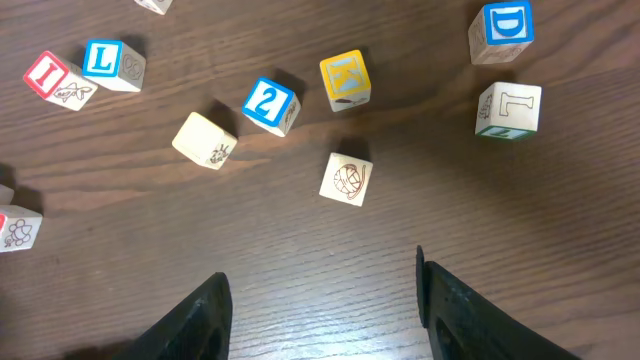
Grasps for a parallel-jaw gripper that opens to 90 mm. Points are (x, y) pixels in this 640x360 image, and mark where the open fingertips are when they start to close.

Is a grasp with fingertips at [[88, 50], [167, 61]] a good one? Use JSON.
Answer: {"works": true}

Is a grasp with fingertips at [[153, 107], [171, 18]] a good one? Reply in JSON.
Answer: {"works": false, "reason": "misses"}

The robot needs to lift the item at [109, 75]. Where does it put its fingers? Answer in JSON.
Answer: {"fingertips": [[110, 34], [139, 110]]}

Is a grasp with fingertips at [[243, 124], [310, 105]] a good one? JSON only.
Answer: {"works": true}

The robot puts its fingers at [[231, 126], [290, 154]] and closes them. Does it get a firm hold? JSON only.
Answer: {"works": false, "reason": "blocked"}

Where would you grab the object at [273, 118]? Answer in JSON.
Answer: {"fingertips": [[235, 89], [317, 138]]}

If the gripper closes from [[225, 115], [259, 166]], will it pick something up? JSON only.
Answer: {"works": false, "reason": "slips"}

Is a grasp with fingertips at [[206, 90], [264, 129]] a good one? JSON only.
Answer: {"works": false, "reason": "misses"}

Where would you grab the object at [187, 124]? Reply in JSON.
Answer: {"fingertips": [[192, 172], [233, 119]]}

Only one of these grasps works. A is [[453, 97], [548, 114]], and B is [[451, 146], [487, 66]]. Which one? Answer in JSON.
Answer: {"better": "A", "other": "slips"}

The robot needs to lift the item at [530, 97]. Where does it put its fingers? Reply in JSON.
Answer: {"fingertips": [[458, 109], [540, 124]]}

